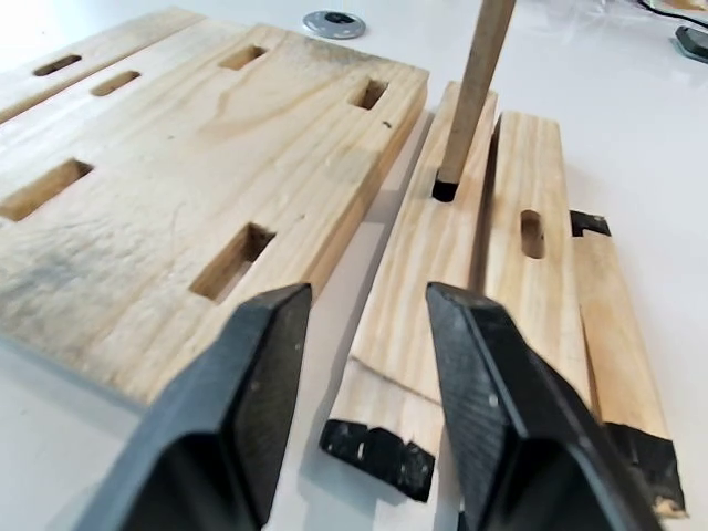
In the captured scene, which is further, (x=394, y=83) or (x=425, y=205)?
(x=394, y=83)

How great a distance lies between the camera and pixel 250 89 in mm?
188

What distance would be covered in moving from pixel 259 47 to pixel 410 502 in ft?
0.860

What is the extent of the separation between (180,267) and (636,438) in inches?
6.42

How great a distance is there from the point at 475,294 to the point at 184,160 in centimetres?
13.7

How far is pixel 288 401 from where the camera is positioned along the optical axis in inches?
3.13

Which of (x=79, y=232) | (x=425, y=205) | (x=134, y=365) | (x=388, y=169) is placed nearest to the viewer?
(x=134, y=365)

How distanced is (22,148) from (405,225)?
0.559ft

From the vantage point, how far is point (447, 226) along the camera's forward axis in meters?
0.152

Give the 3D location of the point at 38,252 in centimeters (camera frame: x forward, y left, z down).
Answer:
(11.4, 11.0, -1.0)

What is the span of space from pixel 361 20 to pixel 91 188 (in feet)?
0.983

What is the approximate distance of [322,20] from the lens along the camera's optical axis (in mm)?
306

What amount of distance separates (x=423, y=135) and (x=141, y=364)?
0.208m

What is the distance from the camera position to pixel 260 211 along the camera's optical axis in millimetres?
136

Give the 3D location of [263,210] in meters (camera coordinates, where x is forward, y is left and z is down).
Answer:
(0.136, 0.039, -0.029)

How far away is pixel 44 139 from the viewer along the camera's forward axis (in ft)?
0.486

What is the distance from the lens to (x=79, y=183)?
0.134m

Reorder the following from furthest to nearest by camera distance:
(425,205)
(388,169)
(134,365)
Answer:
(388,169), (425,205), (134,365)

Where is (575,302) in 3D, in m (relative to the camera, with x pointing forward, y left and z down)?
(0.131, -0.084, 0.008)

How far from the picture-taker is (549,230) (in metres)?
0.155

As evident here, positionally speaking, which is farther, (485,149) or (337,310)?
(485,149)

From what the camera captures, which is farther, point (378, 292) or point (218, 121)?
point (218, 121)

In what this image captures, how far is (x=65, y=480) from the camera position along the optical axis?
10.2 cm
